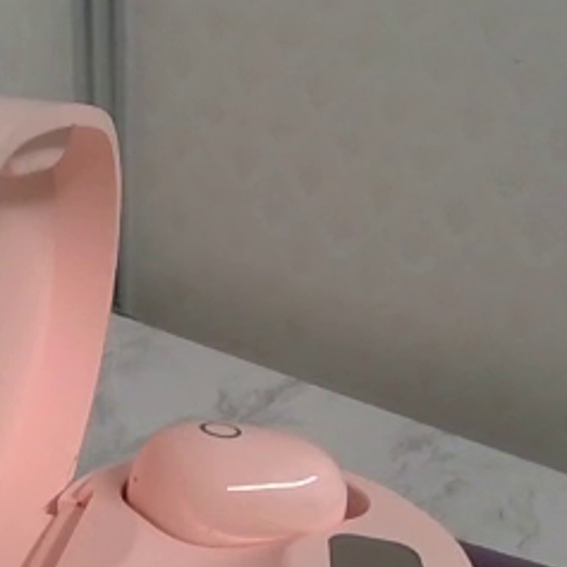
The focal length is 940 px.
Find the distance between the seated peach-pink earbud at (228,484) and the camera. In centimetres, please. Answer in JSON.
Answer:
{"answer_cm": 8.9}
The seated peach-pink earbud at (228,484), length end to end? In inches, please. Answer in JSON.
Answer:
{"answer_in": 0.8}
